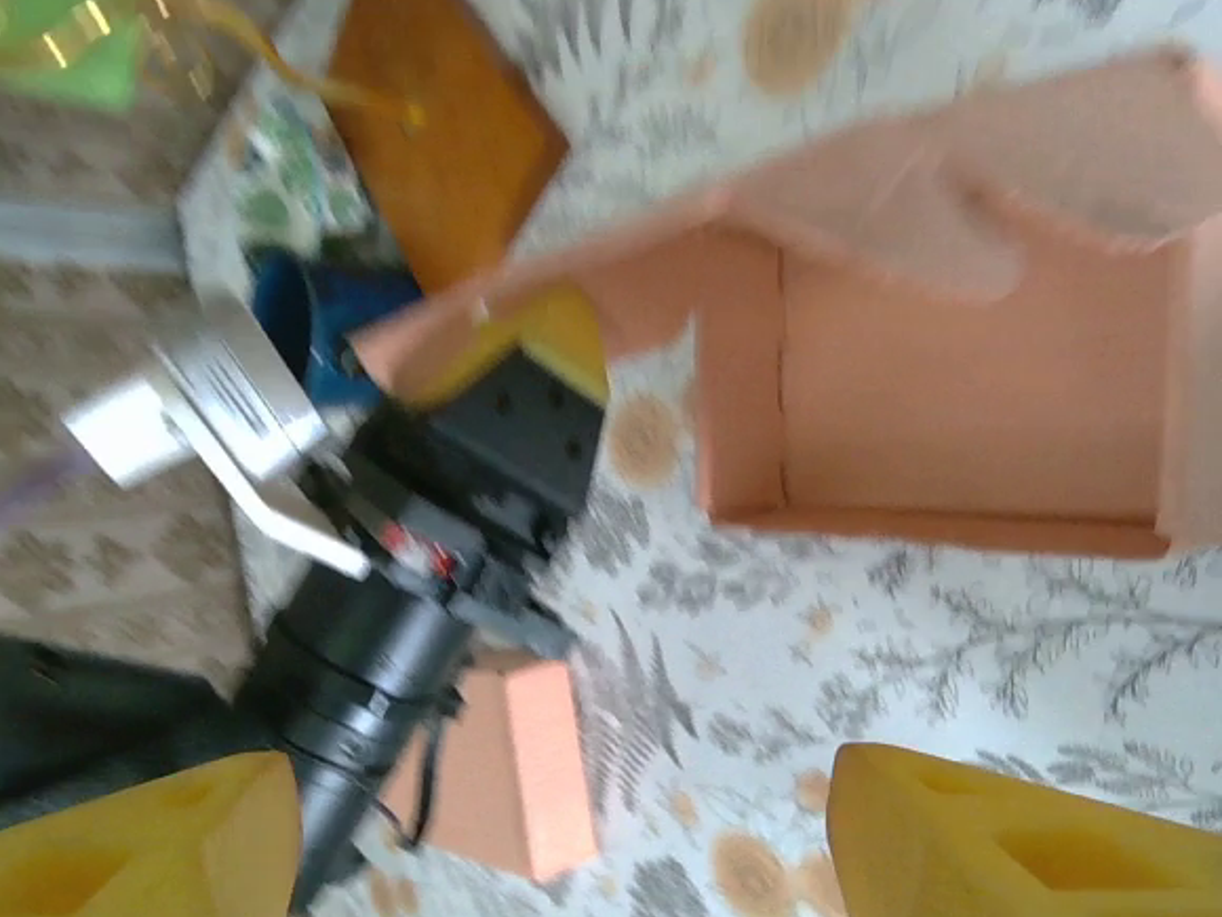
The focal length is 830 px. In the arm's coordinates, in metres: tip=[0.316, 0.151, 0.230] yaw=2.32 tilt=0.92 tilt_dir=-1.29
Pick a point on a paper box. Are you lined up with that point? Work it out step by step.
Paper box: pixel (1056, 348)
Where the gripper would land if lowered straight down: (1135, 552)
Gap right in the image ≈ -0.018 m
Gap up in the image ≈ 0.059 m
Image right, in the arm's axes = (cos(yaw), sin(yaw)) = (cos(2.32), sin(2.32)) = (-0.681, 0.732)
Image up, in the arm's axes = (-sin(yaw), cos(yaw)) = (-0.732, -0.681)
Move = gap right × image right + gap up × image up = -0.018 × (-0.681, 0.732) + 0.059 × (-0.732, -0.681) = (-0.031, -0.053) m
Goal = tip + move = (0.316, 0.151) + (-0.031, -0.053) = (0.285, 0.098) m
Length of the move = √((-0.031)² + (-0.053)²) = 0.061 m
Lined up (within 0.02 m)? 0.061 ≥ 0.02, so no
